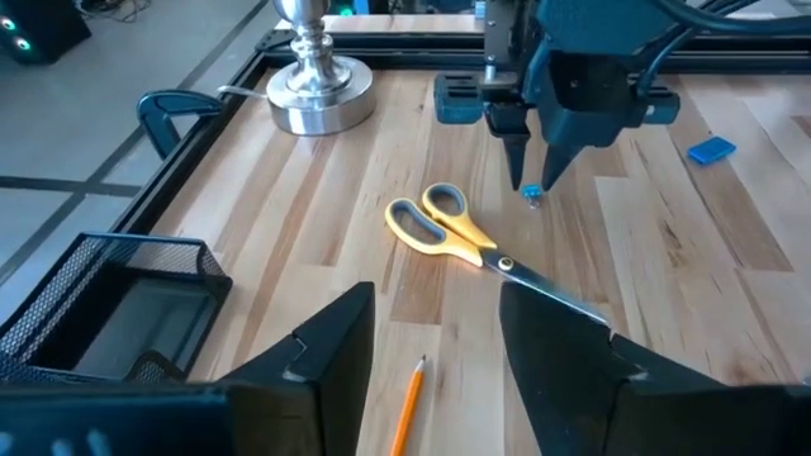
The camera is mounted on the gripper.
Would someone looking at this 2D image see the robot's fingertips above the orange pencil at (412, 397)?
Yes.
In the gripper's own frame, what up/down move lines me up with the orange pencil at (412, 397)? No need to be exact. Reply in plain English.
The gripper's vertical error to the orange pencil at (412, 397), expressed in its own frame, is 13 centimetres down.
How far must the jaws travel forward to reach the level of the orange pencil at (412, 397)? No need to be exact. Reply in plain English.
The approach depth from the fingertips to the orange pencil at (412, 397) is about 11 centimetres.
